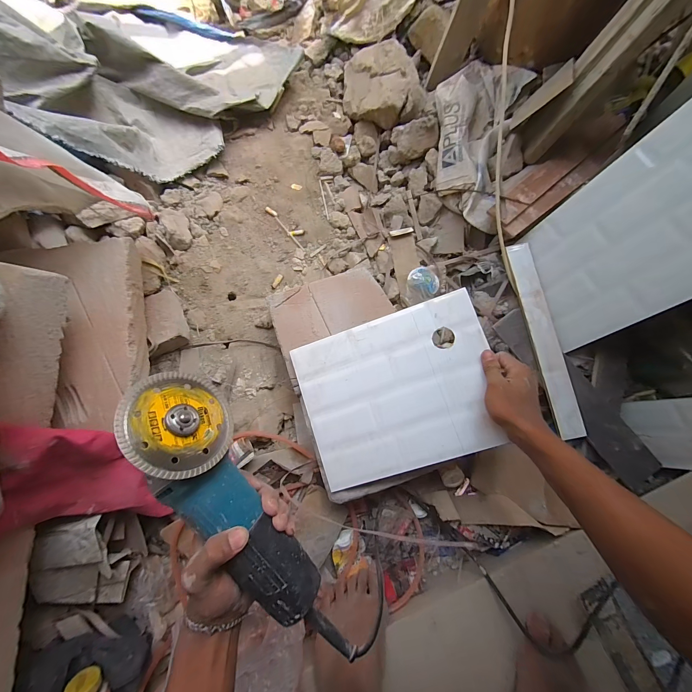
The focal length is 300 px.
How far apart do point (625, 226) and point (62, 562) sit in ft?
3.312

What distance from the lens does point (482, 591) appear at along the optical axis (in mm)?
517

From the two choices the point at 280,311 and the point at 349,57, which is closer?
the point at 280,311

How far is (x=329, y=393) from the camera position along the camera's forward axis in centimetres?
52.0

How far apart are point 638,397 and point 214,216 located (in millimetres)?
1011

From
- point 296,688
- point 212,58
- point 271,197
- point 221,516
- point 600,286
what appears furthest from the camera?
point 212,58

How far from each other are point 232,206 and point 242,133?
0.644ft

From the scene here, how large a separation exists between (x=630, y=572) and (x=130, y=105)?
113.4 cm

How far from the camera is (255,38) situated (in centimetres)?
84.0

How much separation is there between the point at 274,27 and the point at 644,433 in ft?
4.544

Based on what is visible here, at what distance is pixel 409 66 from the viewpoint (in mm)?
679

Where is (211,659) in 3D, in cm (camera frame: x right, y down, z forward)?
(-12.6, 29.4, 28.4)

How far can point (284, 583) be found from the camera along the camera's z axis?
293 millimetres

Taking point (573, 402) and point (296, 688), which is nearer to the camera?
point (296, 688)

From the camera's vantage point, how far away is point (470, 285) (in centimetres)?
68.4

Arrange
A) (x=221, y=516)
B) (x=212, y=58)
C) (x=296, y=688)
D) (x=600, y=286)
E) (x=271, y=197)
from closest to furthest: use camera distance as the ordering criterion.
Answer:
(x=221, y=516) → (x=296, y=688) → (x=600, y=286) → (x=271, y=197) → (x=212, y=58)

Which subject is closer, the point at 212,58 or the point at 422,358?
the point at 422,358

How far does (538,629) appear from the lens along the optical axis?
476 mm

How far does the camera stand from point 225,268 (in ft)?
2.155

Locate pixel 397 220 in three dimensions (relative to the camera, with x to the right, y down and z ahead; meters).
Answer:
(0.119, -0.289, 0.697)

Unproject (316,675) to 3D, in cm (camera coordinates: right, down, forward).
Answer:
(-4.6, 51.1, 47.1)

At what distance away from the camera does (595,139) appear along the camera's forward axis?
0.620 metres

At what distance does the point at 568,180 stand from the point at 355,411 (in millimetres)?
631
